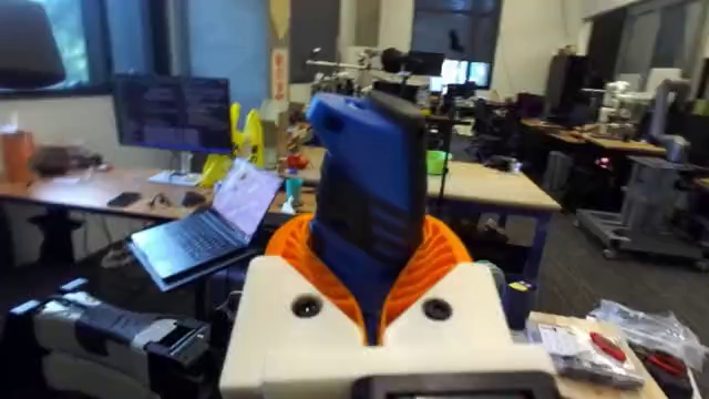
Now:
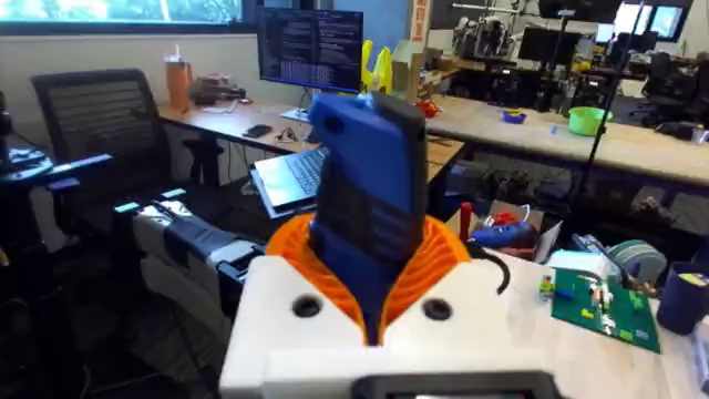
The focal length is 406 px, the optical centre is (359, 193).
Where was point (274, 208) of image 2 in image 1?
[163, 281]
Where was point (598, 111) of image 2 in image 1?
[441, 153]
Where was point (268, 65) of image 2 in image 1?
[129, 131]
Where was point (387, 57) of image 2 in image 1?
[255, 117]
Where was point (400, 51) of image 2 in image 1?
[265, 110]
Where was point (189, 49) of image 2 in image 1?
[28, 116]
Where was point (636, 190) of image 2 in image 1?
[477, 216]
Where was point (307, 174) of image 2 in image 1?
[193, 241]
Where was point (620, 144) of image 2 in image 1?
[461, 179]
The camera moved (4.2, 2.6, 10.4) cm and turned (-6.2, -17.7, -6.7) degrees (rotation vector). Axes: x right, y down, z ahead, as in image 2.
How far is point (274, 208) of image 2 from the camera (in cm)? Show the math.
Same point in image 1: (163, 281)
Lens distortion: small
Corrected for the turn = (163, 281) rotated by (6.2, 17.7, 6.7) degrees = (298, 216)
Disparity in x = 298 - 274 = 24 px
Pixels from centre = 298 - 359 = -61 px
Depth = (focal length * move right - pixels from centre * move ahead) / disparity = (406 * 4.2 - (-61) * 10.4) / 24 = (1705.2 - (-634.4)) / 24 = 2339.6 / 24 = 97.5 cm
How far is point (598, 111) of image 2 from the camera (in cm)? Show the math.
Same point in image 1: (441, 153)
Lens distortion: small
Corrected for the turn = (441, 153) rotated by (6.2, 17.7, 6.7) degrees = (596, 119)
Disparity in y = 119 - 111 = 8 px, too small to triangulate
Depth ≈ 228.9 cm
